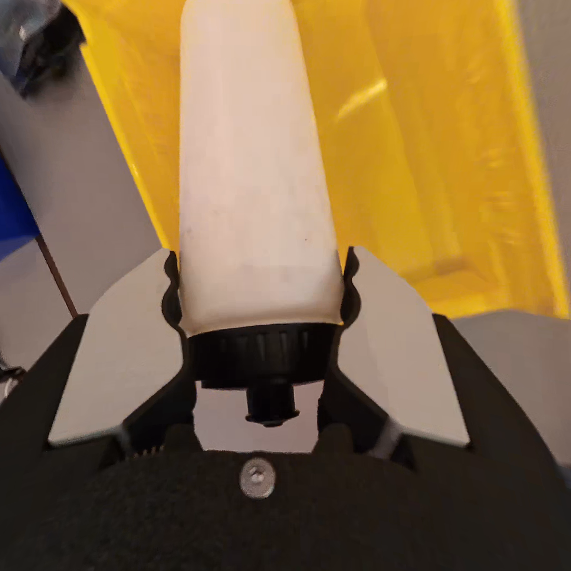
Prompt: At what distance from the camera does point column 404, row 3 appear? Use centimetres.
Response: 20.5 centimetres

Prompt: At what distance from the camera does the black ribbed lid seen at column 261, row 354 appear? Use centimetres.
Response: 9.8 centimetres

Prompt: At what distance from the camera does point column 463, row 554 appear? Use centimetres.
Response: 4.5 centimetres

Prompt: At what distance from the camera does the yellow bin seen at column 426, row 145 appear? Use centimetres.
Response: 23.9 centimetres

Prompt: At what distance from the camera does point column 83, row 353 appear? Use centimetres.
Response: 7.2 centimetres

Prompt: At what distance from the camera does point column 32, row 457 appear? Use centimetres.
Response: 5.3 centimetres

